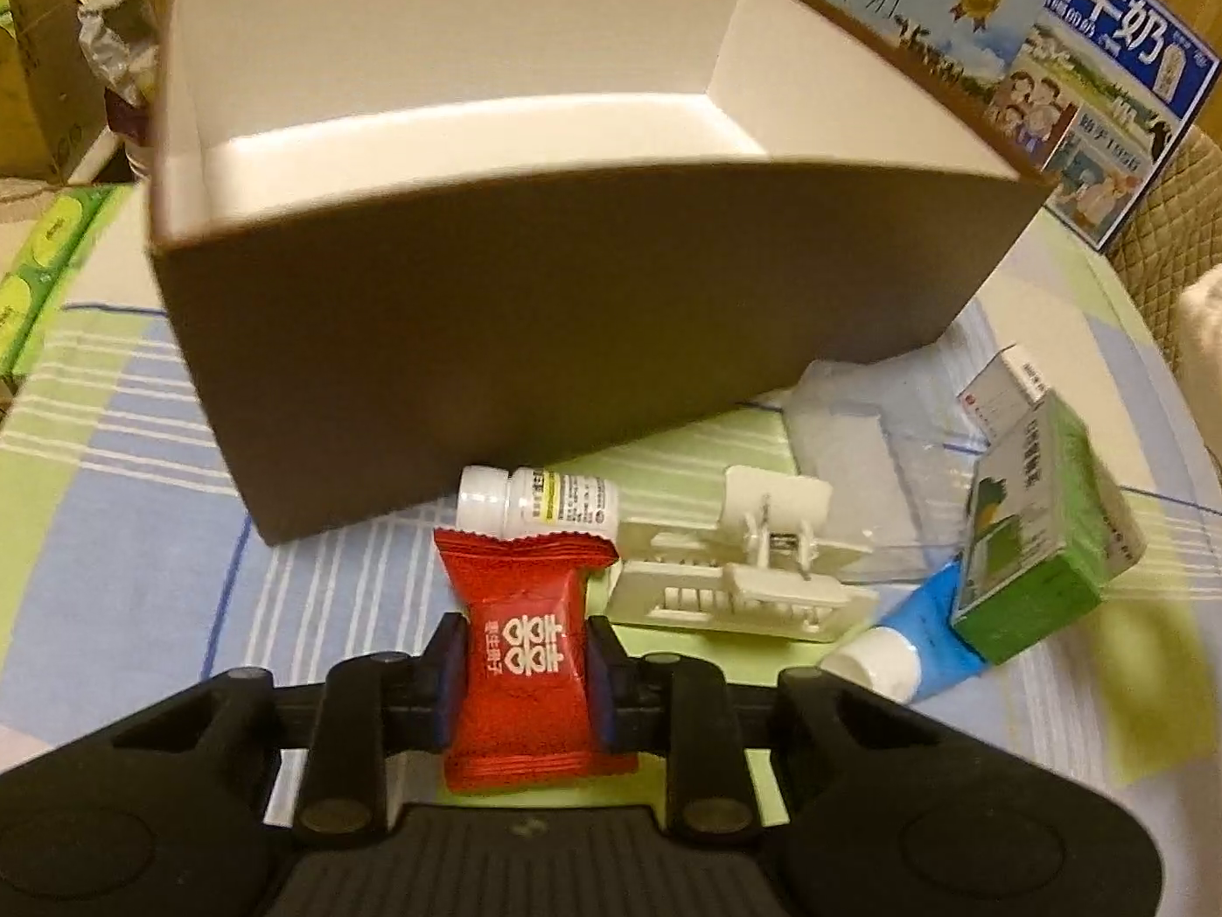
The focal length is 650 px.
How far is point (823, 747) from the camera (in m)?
0.07
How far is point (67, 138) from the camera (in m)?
0.73
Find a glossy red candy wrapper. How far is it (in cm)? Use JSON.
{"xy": [524, 718], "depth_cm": 13.6}
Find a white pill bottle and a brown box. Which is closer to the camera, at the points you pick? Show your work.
White pill bottle: pixel (528, 501), depth ≈ 18.8 cm
Brown box: pixel (577, 193), depth ≈ 12.4 cm
Depths: 12.4 < 18.8
Answer: brown box
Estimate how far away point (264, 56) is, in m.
0.27
